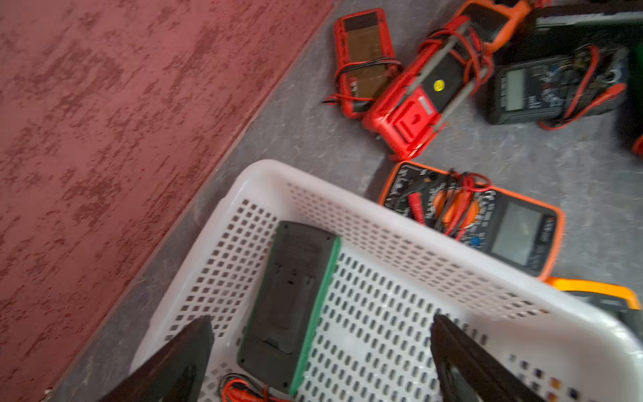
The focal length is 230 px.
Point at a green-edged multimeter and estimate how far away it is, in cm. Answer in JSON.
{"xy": [288, 306], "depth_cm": 26.3}
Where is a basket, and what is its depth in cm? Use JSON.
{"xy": [272, 171], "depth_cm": 24.8}
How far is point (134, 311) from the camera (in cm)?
36.3
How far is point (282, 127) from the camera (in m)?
0.395
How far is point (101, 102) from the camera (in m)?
0.262
